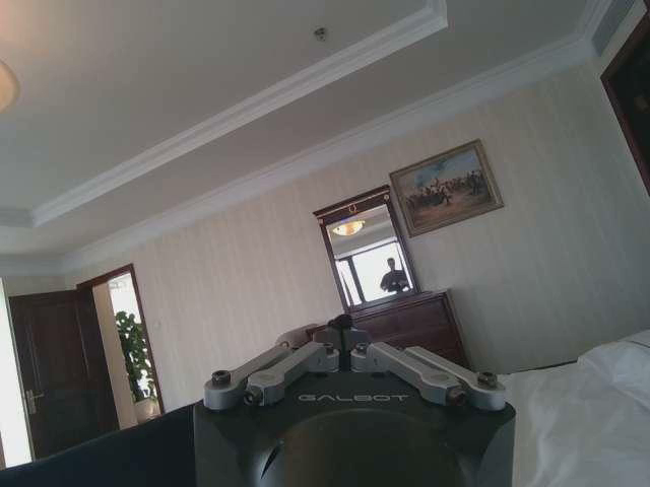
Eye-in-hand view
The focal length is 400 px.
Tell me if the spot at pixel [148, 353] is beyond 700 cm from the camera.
No
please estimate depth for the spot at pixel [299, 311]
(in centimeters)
That's 385.7 cm.
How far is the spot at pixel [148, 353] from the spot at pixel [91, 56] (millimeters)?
About 3343 mm, straight-line.
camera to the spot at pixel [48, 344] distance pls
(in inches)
I'd estimate 167.2 in.
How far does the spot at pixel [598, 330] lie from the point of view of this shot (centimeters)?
It's 298.5 cm away.
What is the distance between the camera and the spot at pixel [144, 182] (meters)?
Around 3.526 m.
